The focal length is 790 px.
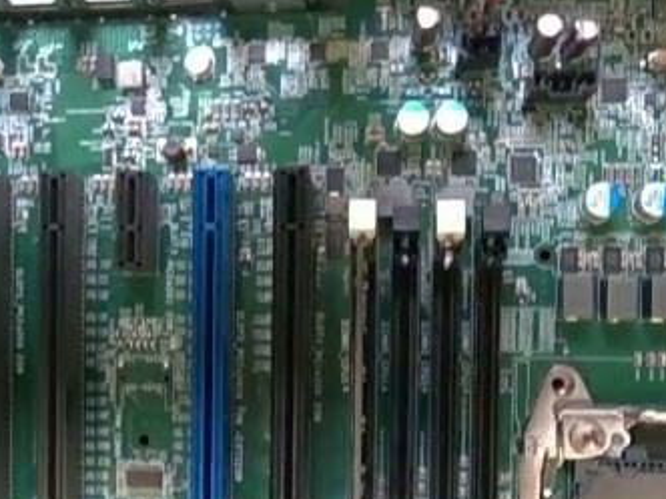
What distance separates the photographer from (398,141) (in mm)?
208

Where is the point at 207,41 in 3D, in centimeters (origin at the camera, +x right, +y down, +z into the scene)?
(-3.3, -5.5, 21.4)

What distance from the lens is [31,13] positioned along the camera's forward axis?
0.216 metres

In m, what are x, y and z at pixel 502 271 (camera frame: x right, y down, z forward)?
(0.043, 0.006, 0.202)

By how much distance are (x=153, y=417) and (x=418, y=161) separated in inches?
3.79

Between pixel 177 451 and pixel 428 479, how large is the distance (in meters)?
0.066

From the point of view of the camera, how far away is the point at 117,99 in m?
0.215

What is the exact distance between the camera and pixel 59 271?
0.664 ft

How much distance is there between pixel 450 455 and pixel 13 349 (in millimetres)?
120

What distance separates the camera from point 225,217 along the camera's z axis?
0.656 feet

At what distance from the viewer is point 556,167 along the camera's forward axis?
0.672 feet

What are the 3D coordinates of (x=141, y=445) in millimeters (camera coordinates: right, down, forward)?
(-51, 52, 204)

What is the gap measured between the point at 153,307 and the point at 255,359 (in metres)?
0.031

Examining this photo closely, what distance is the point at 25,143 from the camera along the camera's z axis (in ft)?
0.704

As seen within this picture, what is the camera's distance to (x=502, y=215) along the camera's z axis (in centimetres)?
18.5

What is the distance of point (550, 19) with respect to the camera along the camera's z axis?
7.76 inches

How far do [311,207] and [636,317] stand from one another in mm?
84

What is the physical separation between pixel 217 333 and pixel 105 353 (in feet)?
0.110
